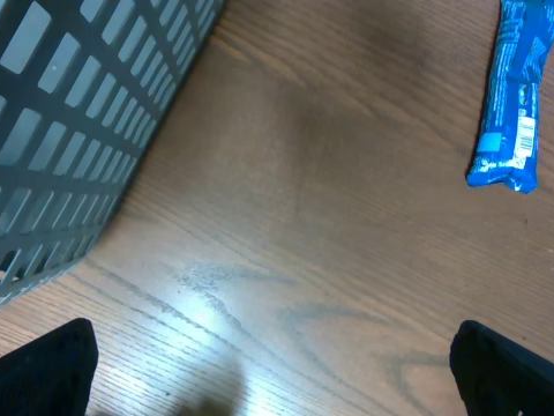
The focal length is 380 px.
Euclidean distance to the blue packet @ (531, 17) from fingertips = 42.0 centimetres
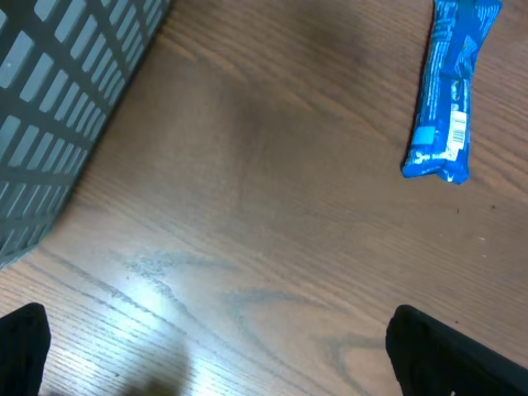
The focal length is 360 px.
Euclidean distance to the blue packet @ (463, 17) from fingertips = 42.1 centimetres
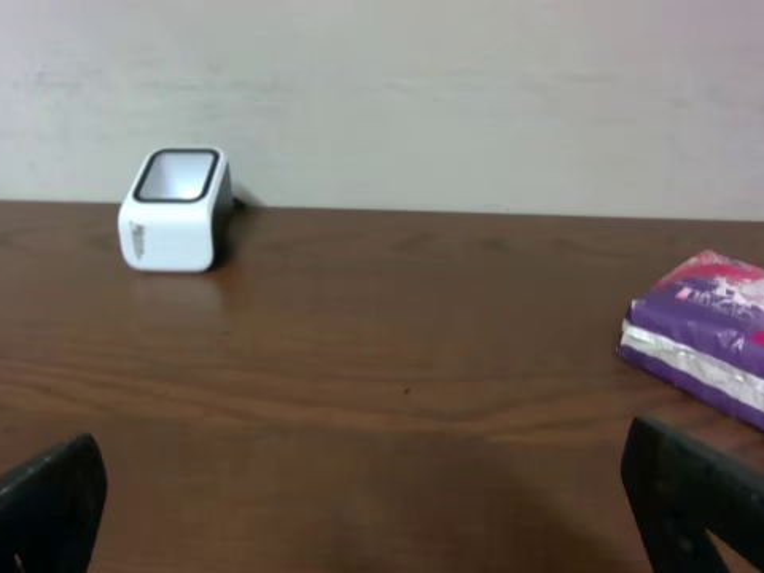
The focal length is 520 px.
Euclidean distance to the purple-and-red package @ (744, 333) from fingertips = 32.6 centimetres
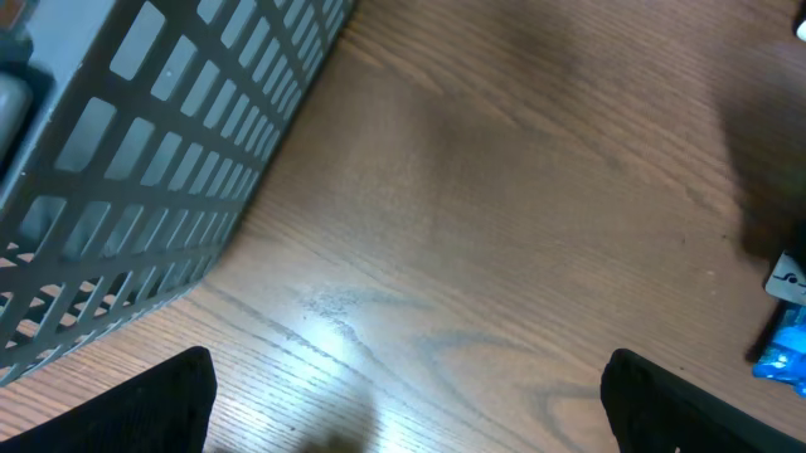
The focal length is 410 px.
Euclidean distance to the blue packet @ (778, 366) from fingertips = 42.9 centimetres
